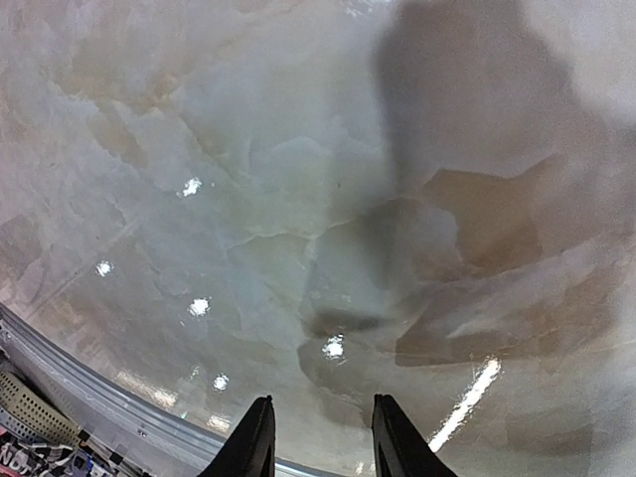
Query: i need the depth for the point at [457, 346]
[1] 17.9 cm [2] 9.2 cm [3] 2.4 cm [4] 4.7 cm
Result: 2
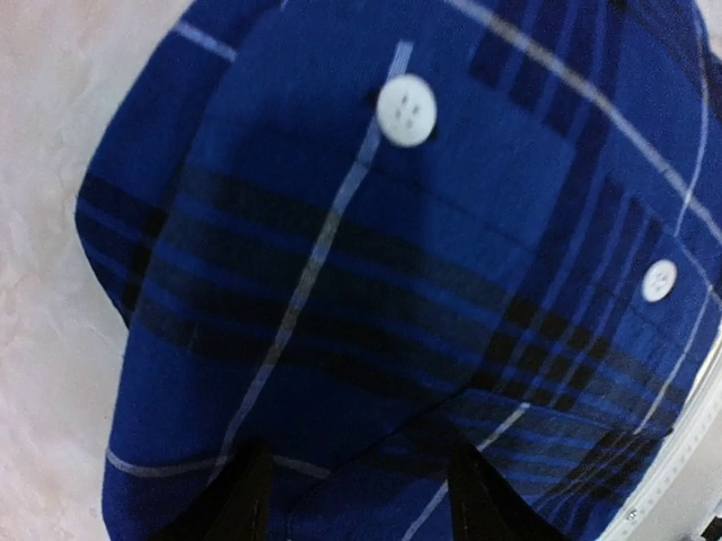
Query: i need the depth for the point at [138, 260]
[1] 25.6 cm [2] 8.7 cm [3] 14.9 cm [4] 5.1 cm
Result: 2
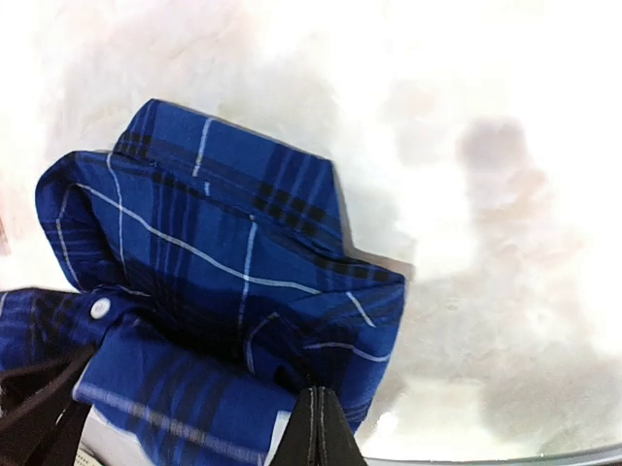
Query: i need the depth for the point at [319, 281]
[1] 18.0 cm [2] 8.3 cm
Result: 1
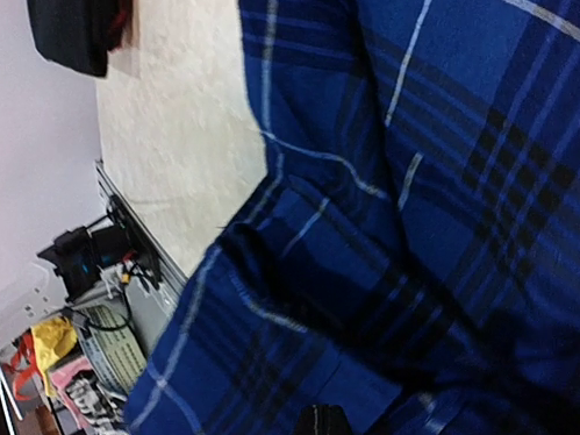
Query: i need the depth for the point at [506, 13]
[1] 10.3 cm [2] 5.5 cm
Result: 1
